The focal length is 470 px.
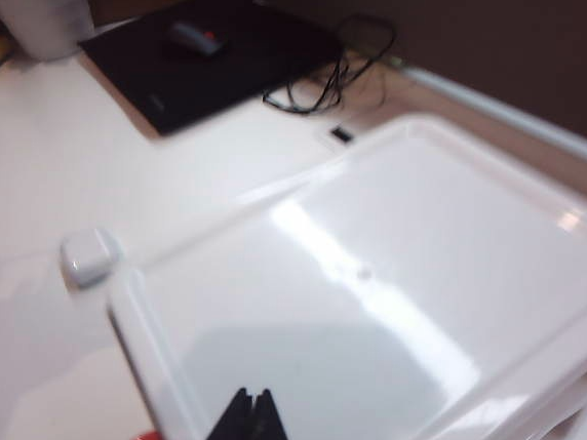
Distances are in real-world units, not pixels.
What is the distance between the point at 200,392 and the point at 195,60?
579 millimetres

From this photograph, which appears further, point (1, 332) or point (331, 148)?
point (331, 148)

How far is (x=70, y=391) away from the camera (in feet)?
1.082

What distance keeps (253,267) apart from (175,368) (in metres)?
0.046

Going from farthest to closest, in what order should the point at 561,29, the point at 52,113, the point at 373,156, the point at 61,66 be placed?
1. the point at 61,66
2. the point at 52,113
3. the point at 561,29
4. the point at 373,156

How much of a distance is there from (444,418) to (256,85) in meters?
0.515

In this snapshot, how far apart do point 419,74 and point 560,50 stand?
7.41 inches

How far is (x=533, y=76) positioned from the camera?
41.5cm

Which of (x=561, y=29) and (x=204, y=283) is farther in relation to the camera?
(x=561, y=29)

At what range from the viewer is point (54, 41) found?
0.765 meters

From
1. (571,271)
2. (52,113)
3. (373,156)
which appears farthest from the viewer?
(52,113)

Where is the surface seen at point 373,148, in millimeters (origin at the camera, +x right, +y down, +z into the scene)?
(37, -33, 217)

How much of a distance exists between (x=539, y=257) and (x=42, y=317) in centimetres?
36.9

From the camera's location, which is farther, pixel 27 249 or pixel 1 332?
pixel 27 249

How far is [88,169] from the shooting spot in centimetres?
53.0

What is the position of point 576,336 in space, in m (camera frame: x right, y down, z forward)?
(0.084, 0.035, 0.138)

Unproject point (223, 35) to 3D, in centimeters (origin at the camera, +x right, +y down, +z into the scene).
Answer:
(-10.2, -26.8, 68.4)

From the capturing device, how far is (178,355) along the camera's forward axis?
15.4cm

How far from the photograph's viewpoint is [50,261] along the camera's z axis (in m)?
0.429

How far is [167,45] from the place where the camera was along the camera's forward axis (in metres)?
0.693

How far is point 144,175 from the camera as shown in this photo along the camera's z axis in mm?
507

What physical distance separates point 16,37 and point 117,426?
0.718m

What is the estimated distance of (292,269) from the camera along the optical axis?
0.568 feet
